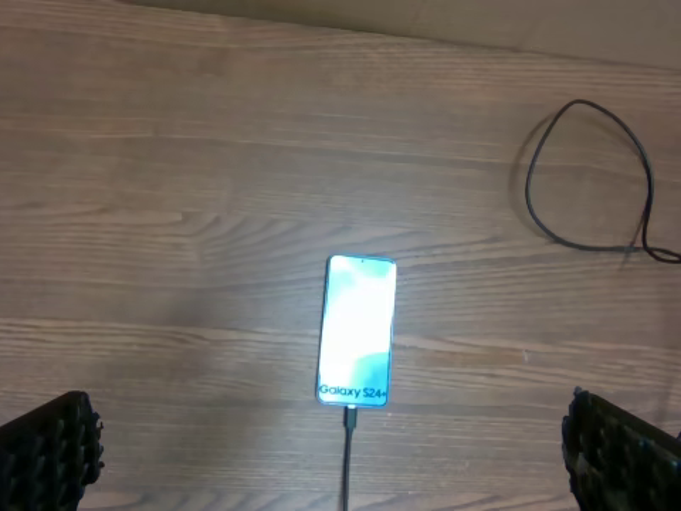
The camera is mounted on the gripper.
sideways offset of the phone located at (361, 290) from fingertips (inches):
right by 2
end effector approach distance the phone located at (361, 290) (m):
0.36
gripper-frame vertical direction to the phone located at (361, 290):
down
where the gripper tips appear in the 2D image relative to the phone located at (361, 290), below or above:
below
